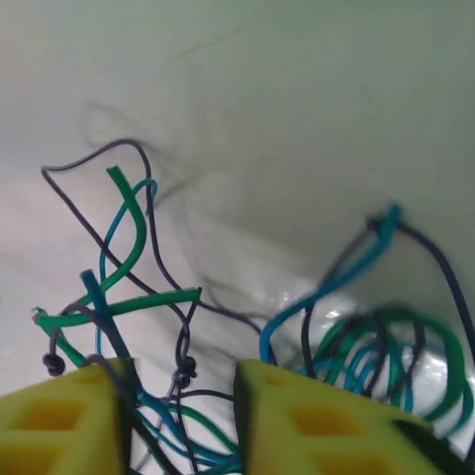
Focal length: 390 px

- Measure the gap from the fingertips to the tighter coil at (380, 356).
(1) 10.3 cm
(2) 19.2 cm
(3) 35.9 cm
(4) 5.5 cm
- 4
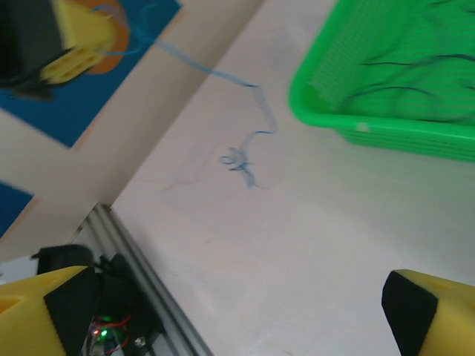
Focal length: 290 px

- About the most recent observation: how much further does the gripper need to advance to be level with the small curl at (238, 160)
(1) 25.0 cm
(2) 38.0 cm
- 2
